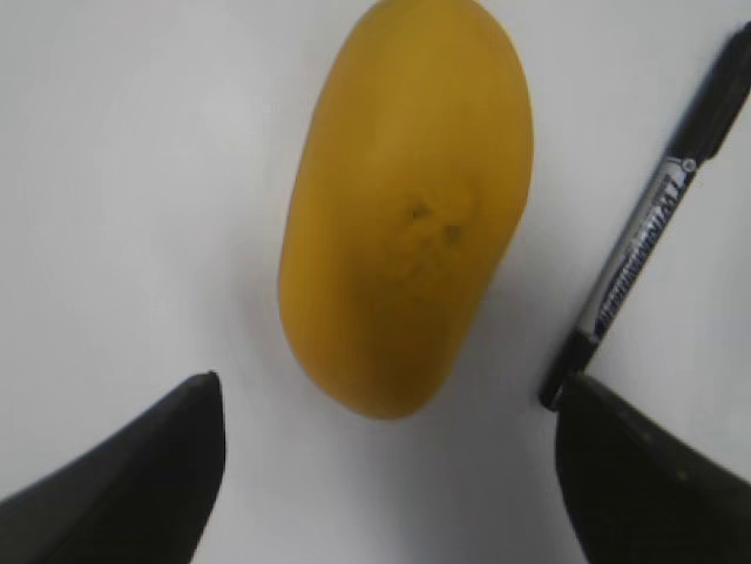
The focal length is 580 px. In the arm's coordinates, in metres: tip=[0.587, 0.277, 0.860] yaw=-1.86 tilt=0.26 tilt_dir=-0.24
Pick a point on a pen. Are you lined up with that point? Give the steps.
Pen: pixel (708, 122)
Where the gripper would land: (388, 379)
Error right in the image ≈ 0.101 m
Error up in the image ≈ 0.073 m
Image right, in the arm's axes = (cos(yaw), sin(yaw)) = (cos(-1.86), sin(-1.86)) = (-0.285, -0.958)
Image up, in the arm's axes = (-sin(yaw), cos(yaw)) = (0.958, -0.285)
Move = error right × image right + error up × image up = 0.101 × (-0.285, -0.958) + 0.073 × (0.958, -0.285) = (0.041, -0.118) m
Goal = tip + move = (0.587, 0.277) + (0.041, -0.118) = (0.628, 0.159) m
Length of the move = √(0.041² + (-0.118)²) = 0.125 m
Lined up (within 0.02 m)? 0.125 ≥ 0.02, so no
